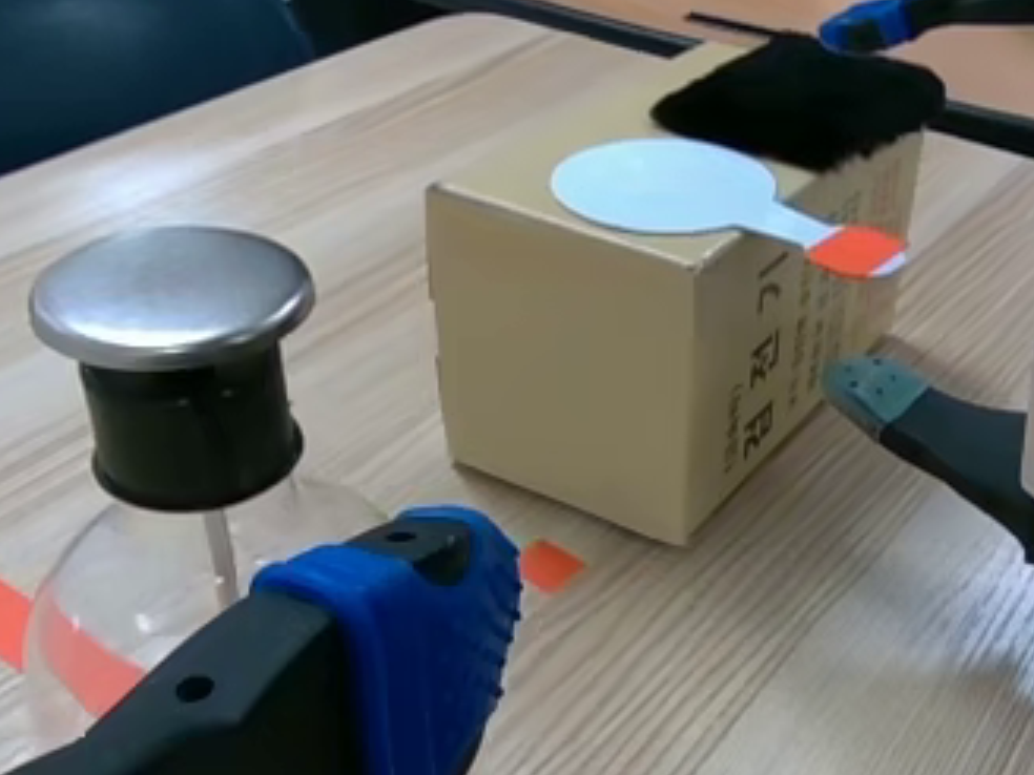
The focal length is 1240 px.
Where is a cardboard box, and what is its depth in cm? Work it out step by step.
Pixel: (622, 373)
Edges: (512, 139), (749, 473)
Size in pixels = √((749 − 512)² + (473 − 139)²) = 410 px
True size ≈ 13.4 cm
Distance from the camera = focal length × true size ÷ size in pixels = 1240 × 13.4 ÷ 410 = 40.5 cm
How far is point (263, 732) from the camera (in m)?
0.09
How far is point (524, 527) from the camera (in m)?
0.42
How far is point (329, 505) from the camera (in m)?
0.27
